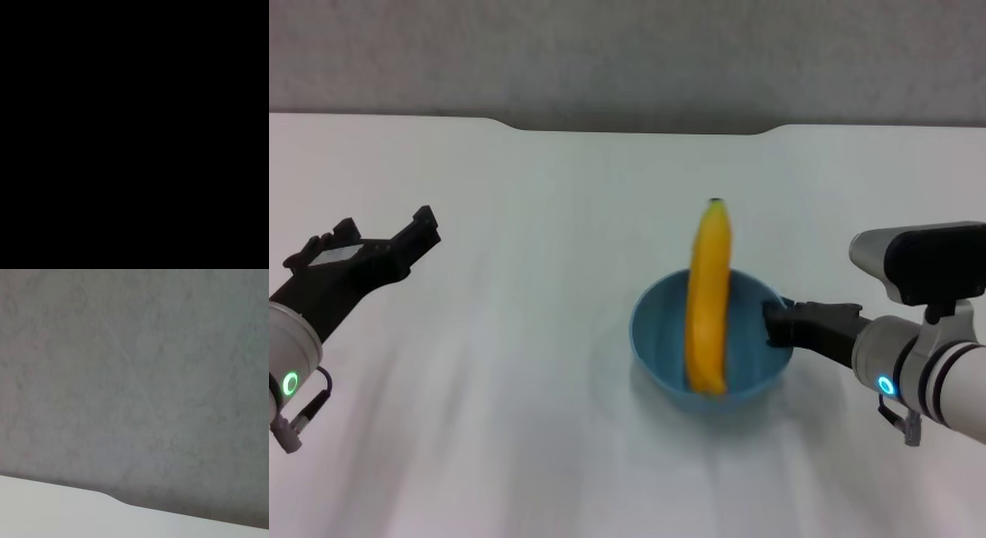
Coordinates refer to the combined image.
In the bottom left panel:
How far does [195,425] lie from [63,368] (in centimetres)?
23.9

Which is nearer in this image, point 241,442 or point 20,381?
point 20,381

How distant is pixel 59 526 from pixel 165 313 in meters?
0.35

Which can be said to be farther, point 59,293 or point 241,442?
point 241,442

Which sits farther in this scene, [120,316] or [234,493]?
[234,493]

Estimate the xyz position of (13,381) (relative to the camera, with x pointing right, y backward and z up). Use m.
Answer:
(-0.184, -0.531, 0.034)

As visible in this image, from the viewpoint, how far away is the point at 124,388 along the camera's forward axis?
1.832 feet

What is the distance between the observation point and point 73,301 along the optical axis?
0.51m

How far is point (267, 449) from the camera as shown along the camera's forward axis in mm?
617

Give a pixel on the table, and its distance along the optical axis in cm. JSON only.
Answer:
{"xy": [19, 514], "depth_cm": 49.4}

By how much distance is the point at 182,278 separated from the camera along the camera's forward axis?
52.4cm

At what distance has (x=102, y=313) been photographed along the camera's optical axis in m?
0.52

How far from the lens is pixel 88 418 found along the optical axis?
565 mm

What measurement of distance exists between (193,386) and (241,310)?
0.454ft

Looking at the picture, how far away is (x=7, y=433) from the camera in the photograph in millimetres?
556

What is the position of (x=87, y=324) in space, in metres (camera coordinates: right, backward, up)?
(-0.070, -0.521, 0.118)

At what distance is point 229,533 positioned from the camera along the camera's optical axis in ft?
1.95

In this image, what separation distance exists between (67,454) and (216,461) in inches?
10.21
